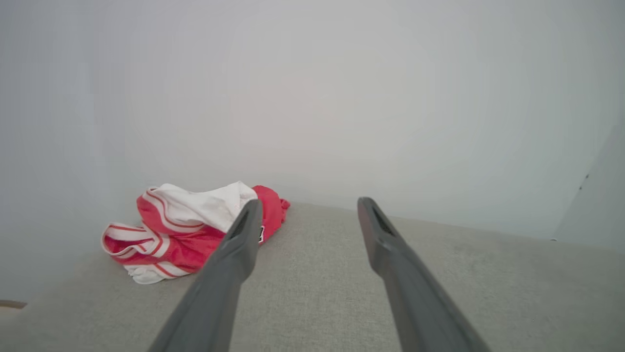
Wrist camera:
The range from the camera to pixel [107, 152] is 588 millimetres.
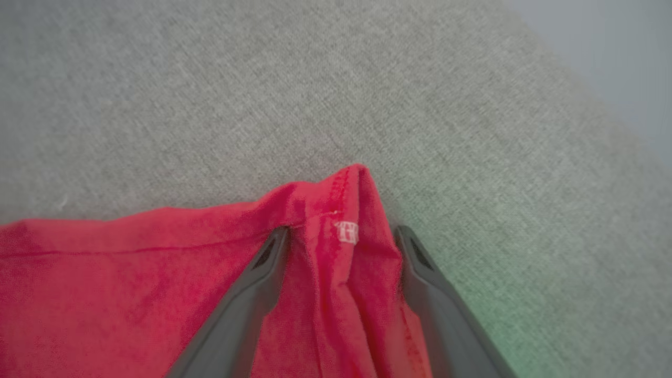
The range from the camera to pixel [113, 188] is 98 millimetres.
